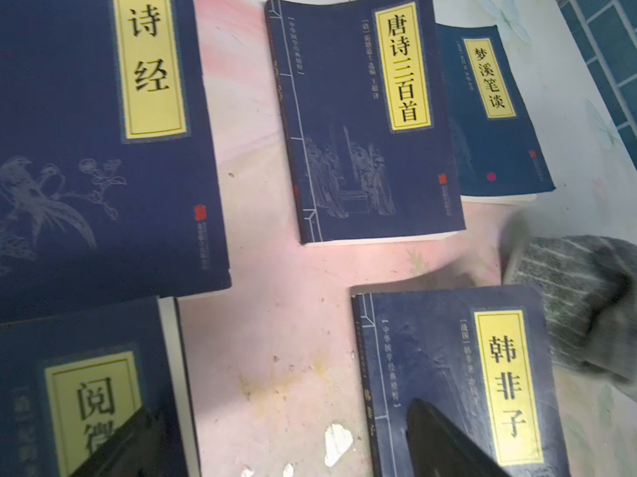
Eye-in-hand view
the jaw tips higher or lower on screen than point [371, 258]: Lower.
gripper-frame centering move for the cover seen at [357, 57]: 0.055 meters to the right, 0.103 meters up.
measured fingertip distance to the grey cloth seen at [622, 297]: 0.283 meters.
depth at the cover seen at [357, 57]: 0.225 meters.
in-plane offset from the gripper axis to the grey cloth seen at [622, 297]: 0.254 meters to the right, 0.047 meters down.
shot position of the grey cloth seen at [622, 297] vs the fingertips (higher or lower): Higher.
